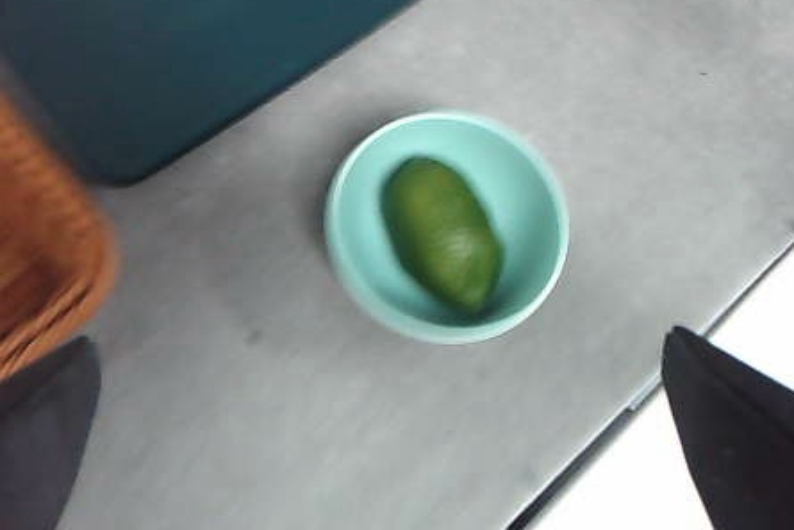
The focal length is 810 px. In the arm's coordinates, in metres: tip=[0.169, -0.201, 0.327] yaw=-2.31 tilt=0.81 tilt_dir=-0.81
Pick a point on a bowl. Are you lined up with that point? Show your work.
Bowl: pixel (530, 198)
Going straight down, the gripper lands at: (346, 492)
Offset right in the image ≈ 0.094 m
Offset up in the image ≈ 0.140 m
Image right, in the arm's axes = (cos(yaw), sin(yaw)) = (cos(-2.31), sin(-2.31)) = (-0.674, -0.739)
Image up, in the arm's axes = (-sin(yaw), cos(yaw)) = (0.739, -0.674)
Move = offset right × image right + offset up × image up = 0.094 × (-0.674, -0.739) + 0.140 × (0.739, -0.674) = (0.040, -0.164) m
Goal = tip + move = (0.169, -0.201) + (0.040, -0.164) = (0.209, -0.365) m
Length of the move = √(0.040² + (-0.164)²) = 0.169 m
Lined up (within 0.02 m)? 0.169 ≥ 0.02, so no
